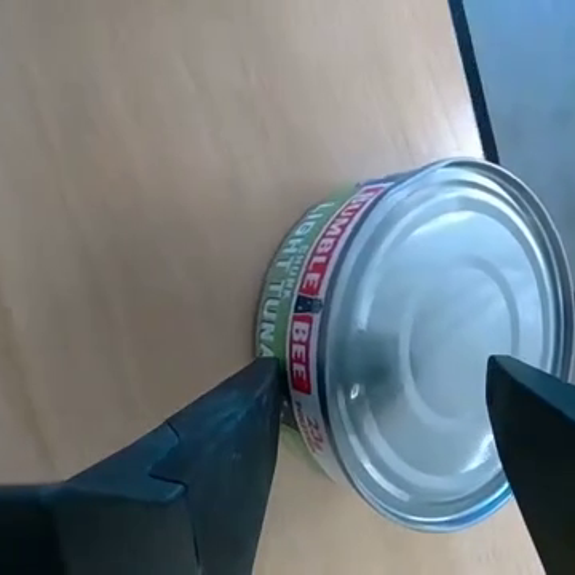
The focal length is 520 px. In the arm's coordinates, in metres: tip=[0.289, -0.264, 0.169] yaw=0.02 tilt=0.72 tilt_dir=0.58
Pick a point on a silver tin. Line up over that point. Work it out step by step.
Silver tin: at (420, 345)
Going straight down, the gripper lands at: (377, 375)
Offset right in the picture ≈ 0.012 m
Offset up in the picture ≈ 0.006 m
Picture right, in the arm's axes = (cos(yaw), sin(yaw)) = (cos(0.02), sin(0.02)) = (1.000, 0.020)
Picture up, in the arm's axes = (-sin(yaw), cos(yaw)) = (-0.020, 1.000)
Move = offset right × picture right + offset up × picture up = 0.012 × (1.000, 0.020) + 0.006 × (-0.020, 1.000) = (0.012, 0.006) m
Target = tip + move = (0.289, -0.264) + (0.012, 0.006) = (0.301, -0.258) m
Length of the move = √(0.012² + 0.006²) = 0.013 m
Already lined up (within 0.02 m)? 0.013 < 0.02, so yes
